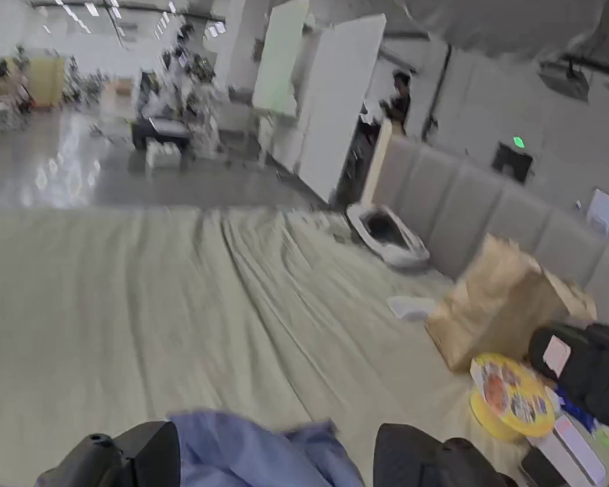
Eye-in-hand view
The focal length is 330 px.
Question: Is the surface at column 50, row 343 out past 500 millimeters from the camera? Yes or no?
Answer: no

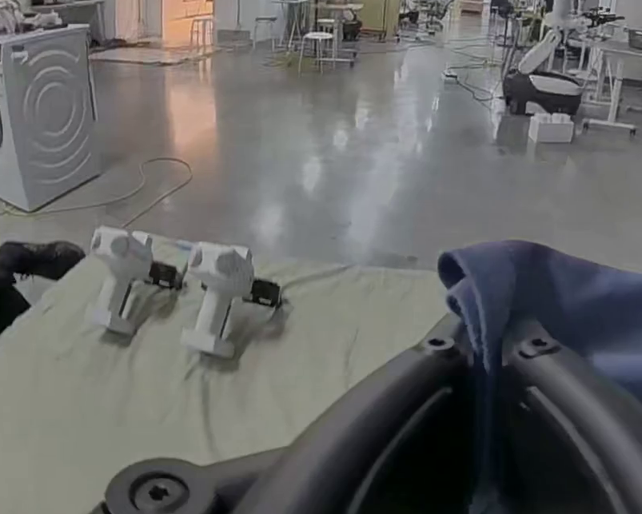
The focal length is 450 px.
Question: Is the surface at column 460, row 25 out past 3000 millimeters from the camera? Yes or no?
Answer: yes

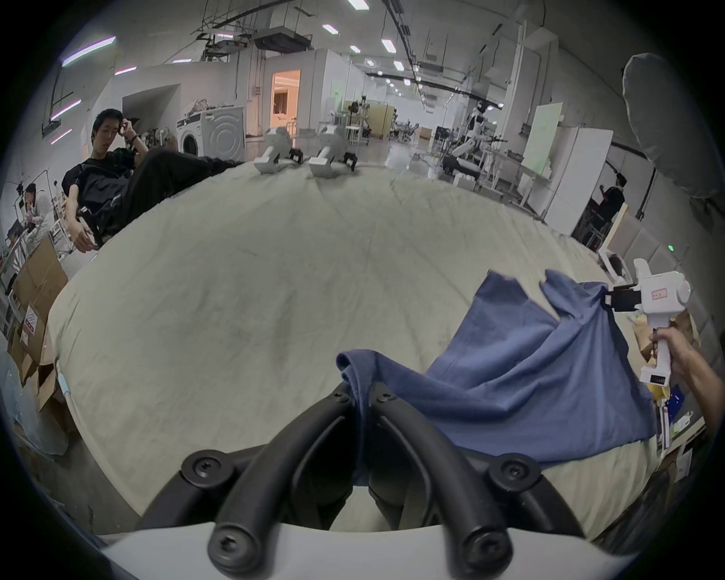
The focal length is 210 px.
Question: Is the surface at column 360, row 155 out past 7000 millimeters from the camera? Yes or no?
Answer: no

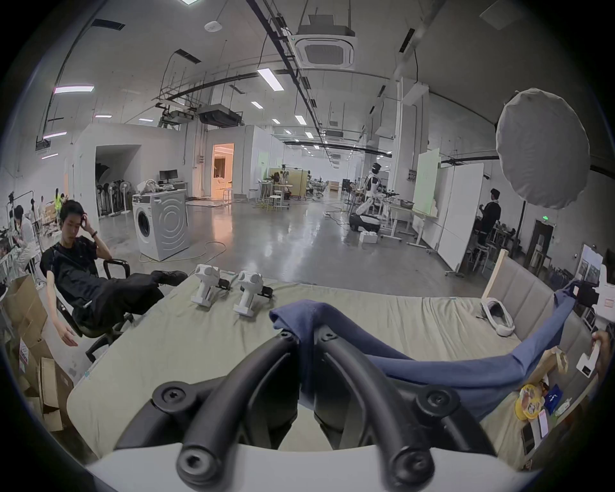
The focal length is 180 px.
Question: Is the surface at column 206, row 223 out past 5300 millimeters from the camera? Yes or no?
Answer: no

